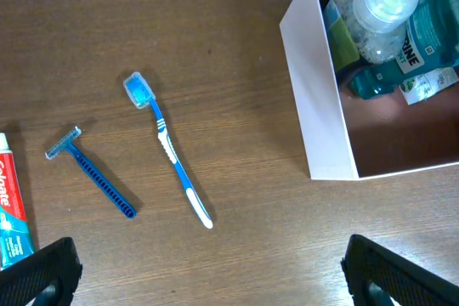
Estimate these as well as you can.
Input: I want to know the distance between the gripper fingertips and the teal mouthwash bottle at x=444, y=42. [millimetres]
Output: about 241 mm
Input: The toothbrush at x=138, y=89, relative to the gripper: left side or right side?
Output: left
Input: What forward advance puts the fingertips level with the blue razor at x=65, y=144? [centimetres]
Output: about 20 cm
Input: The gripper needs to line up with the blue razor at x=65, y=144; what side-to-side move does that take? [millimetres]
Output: left 160 mm
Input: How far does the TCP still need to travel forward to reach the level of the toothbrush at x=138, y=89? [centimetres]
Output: about 23 cm
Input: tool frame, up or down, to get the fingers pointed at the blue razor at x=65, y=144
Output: down
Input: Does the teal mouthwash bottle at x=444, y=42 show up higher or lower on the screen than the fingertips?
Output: higher
